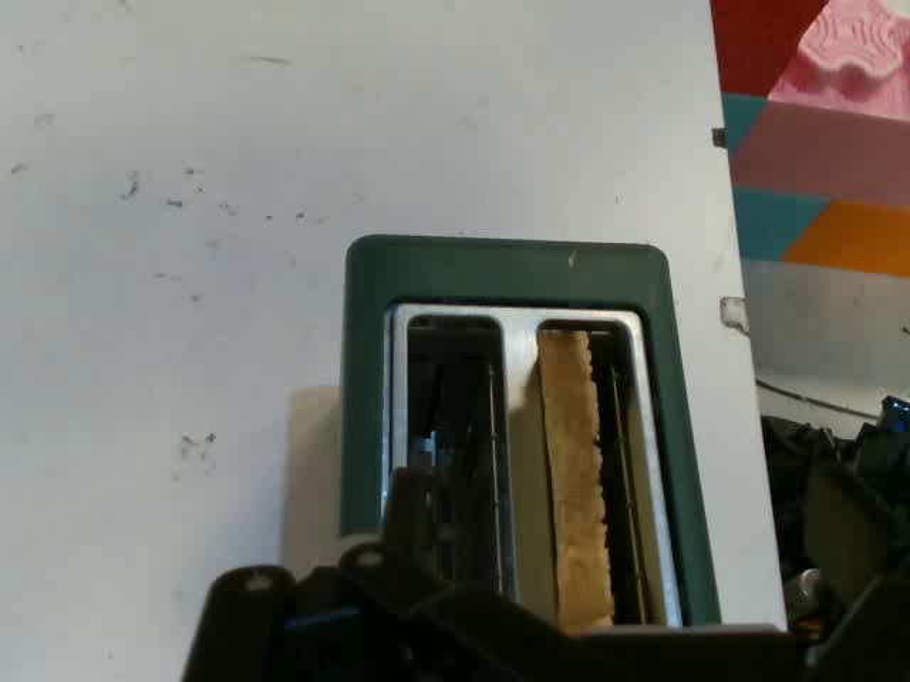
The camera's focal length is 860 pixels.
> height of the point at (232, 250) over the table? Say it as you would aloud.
zero centimetres
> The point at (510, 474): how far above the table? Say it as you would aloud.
sixteen centimetres
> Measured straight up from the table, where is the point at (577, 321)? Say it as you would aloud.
sixteen centimetres
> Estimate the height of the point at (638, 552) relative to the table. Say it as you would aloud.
fourteen centimetres
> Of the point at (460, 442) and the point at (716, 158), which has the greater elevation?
the point at (460, 442)
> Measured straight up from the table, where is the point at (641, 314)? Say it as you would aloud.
sixteen centimetres
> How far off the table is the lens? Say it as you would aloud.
forty-three centimetres
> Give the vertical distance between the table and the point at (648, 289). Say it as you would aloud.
sixteen centimetres
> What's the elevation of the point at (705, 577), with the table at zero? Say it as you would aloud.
sixteen centimetres
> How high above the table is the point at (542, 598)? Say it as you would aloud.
sixteen centimetres
